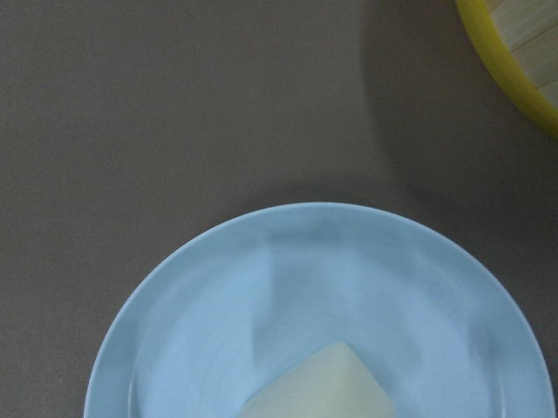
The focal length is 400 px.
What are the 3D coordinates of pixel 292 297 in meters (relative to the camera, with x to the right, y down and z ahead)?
(0.006, 0.036, 0.168)

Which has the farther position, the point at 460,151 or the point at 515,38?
the point at 460,151

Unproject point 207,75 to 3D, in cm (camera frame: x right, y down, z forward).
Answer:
(-3.1, -5.9, 17.5)

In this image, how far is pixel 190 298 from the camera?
165 mm

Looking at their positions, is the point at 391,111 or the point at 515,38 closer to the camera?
the point at 515,38

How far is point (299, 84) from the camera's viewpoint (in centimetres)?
17.4

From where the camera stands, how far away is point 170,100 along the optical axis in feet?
0.575

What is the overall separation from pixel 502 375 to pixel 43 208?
0.671 feet

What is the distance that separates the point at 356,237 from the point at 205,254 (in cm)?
6.0

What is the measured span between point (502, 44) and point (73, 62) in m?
0.175

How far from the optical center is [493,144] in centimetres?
17.4

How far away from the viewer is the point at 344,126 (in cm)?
17.4

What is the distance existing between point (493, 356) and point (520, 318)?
2.1 centimetres

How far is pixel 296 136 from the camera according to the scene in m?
0.175

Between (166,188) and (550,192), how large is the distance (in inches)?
6.54

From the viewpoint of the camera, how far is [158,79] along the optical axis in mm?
175

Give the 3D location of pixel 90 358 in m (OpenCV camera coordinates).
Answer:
(-0.083, 0.065, 0.178)

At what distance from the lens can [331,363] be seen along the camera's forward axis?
0.163 metres

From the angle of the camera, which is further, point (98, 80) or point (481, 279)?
point (98, 80)

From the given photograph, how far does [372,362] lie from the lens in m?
0.168

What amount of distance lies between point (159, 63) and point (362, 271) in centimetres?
12.4
